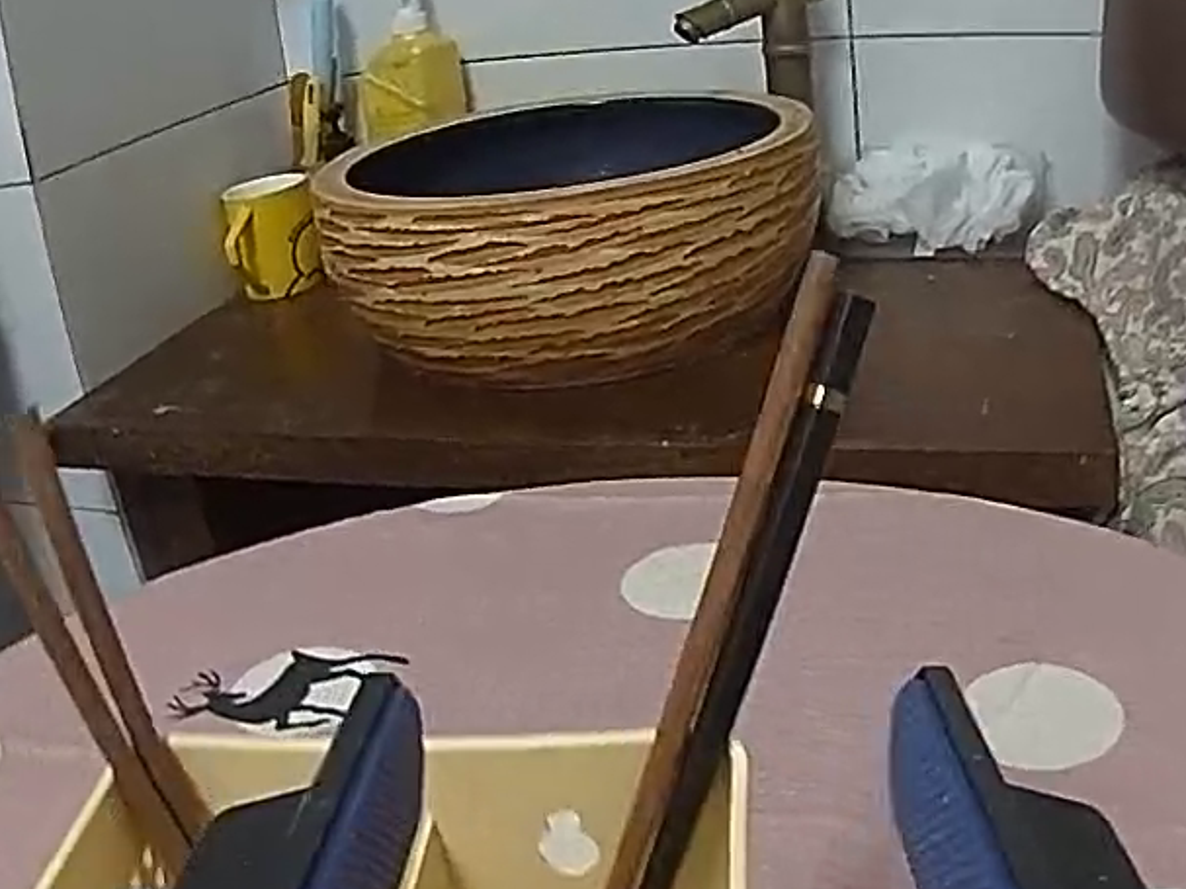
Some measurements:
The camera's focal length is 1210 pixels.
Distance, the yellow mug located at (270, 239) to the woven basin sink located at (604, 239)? They're about 46.8 centimeters apart.
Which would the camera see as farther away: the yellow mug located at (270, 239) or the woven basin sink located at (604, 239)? The yellow mug is the farther one.
